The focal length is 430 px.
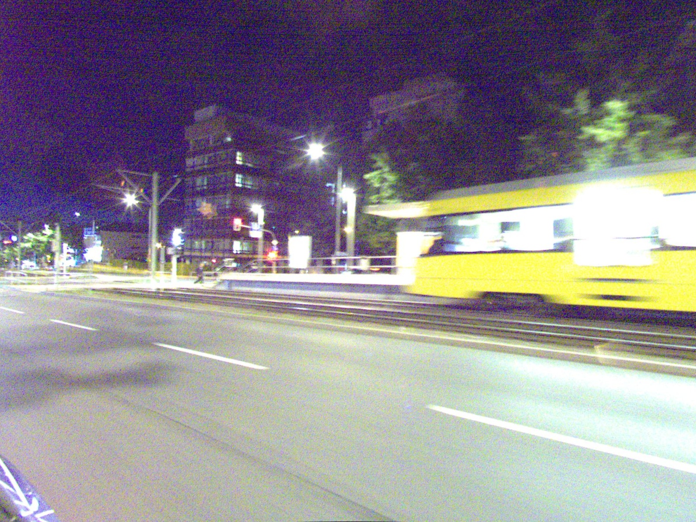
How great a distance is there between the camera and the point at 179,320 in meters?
11.4

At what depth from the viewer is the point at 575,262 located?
35.1ft

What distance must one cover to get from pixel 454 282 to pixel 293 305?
602 cm

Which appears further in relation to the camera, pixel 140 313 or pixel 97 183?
pixel 97 183

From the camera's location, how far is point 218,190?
77.9 meters

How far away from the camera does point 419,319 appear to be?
39.4 ft

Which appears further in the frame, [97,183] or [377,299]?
[97,183]

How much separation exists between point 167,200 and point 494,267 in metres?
22.5

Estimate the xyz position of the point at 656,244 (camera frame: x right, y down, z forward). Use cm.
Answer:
(688, -36, 959)

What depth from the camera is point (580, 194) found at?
35.1 ft

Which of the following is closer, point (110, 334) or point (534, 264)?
point (110, 334)

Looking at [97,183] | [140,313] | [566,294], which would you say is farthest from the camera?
[97,183]

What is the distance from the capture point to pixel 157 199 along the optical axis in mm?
27417

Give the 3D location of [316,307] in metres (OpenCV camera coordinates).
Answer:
(-1.07, 1.57, 15.04)

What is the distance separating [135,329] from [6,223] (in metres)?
62.8

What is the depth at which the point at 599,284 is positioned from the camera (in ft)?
33.7

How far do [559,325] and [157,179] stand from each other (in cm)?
2473

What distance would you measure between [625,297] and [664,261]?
1.38 m

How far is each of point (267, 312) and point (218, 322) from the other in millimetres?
2897

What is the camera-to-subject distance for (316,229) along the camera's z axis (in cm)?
5402

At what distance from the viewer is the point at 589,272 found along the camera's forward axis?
1044 centimetres

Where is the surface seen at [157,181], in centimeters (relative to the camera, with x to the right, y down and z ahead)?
(-1189, -484, 2724)

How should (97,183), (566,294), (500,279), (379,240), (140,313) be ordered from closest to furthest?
(566,294) → (500,279) → (140,313) → (97,183) → (379,240)
